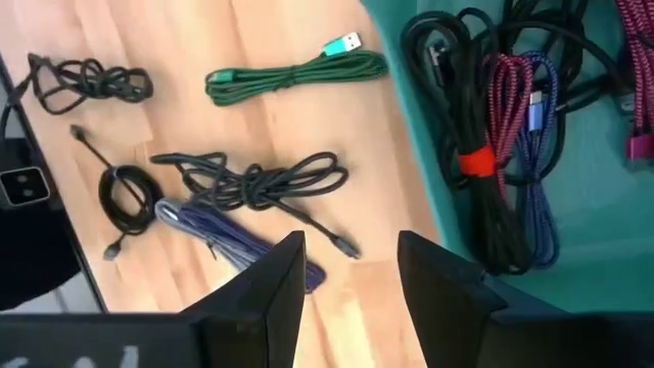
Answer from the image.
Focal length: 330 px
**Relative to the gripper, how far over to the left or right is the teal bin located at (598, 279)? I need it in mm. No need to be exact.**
186 millimeters to the right

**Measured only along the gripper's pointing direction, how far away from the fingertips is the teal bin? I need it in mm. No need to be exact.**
103 millimeters

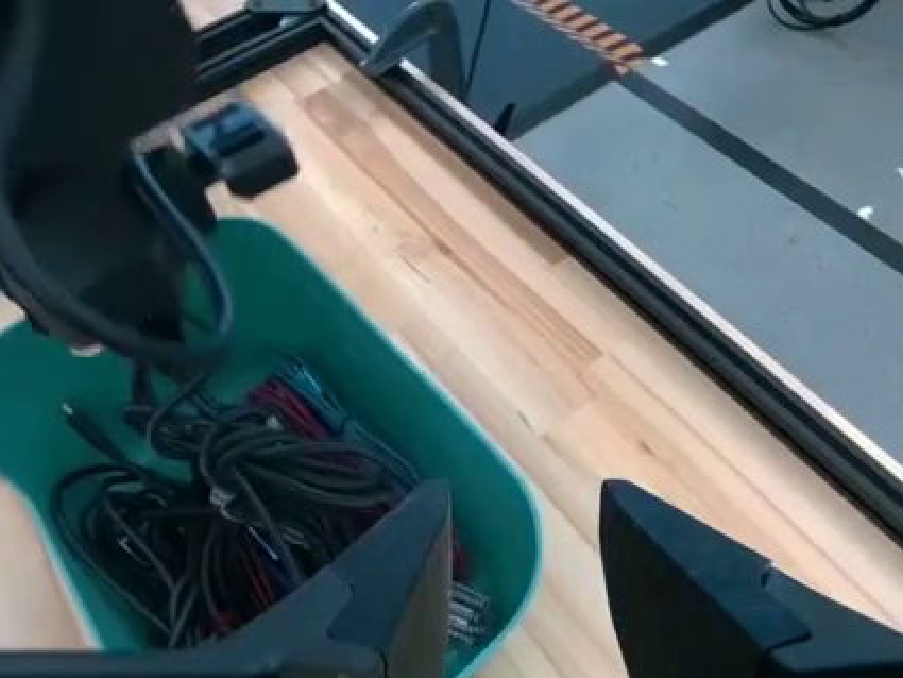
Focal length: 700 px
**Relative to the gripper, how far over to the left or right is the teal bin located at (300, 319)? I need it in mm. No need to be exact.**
110 millimeters to the left

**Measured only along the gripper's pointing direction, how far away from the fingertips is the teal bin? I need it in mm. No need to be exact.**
299 millimeters

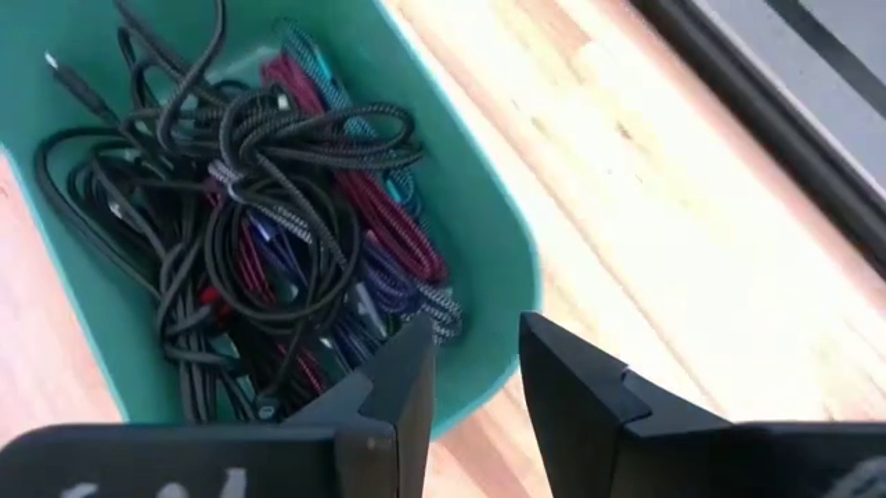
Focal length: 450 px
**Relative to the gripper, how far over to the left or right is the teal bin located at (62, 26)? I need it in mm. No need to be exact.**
207 millimeters to the left

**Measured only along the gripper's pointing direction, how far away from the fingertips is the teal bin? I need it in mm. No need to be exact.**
163 millimeters

